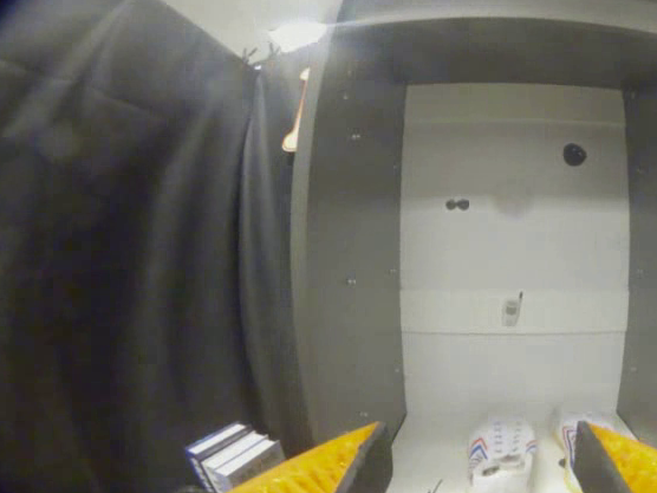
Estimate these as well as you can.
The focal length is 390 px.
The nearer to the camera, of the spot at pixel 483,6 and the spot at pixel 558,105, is the spot at pixel 483,6.
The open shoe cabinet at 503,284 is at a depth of 51.4cm.
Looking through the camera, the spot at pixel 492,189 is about 52.8cm away.
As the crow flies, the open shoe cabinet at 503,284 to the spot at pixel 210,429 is 83.4cm.
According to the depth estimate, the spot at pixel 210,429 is 87.7cm from the camera.
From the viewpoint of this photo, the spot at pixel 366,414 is 40.5cm away.
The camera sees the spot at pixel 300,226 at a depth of 31.6cm.
